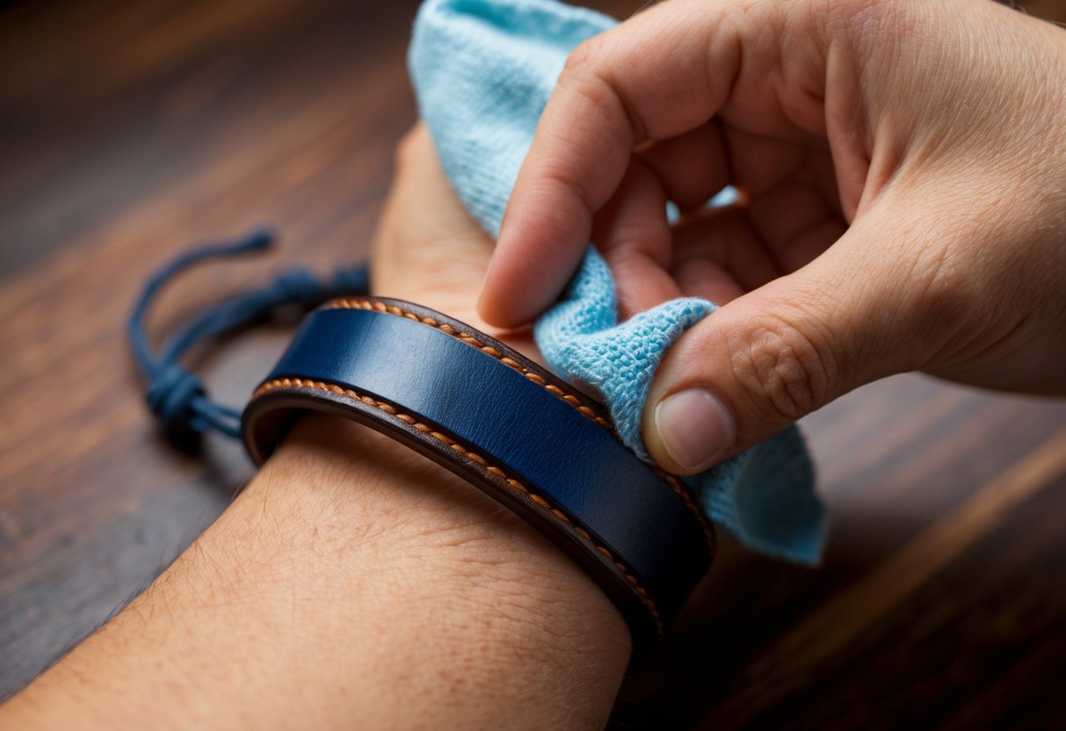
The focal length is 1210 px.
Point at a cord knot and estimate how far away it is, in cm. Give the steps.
Pixel: (176, 397)
Edge pixels: (164, 365), (188, 429)
Span in pixels = √((188 - 164)² + (429 - 365)²) = 68 px
Physical span ≈ 1.1 cm
Distance from the camera = focal length × physical span / span in pixels = 1210 × 1.1 / 68 = 19.6 cm
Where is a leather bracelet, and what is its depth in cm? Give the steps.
Pixel: (496, 441)
Edge pixels: (301, 329), (708, 566)
Span in pixels = √((708 - 301)² + (566 - 329)²) = 471 px
Physical span ≈ 6.0 cm
Distance from the camera = focal length × physical span / span in pixels = 1210 × 6.0 / 471 = 15.4 cm
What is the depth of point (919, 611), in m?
0.187
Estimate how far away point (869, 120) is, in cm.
16.6
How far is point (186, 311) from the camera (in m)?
0.223
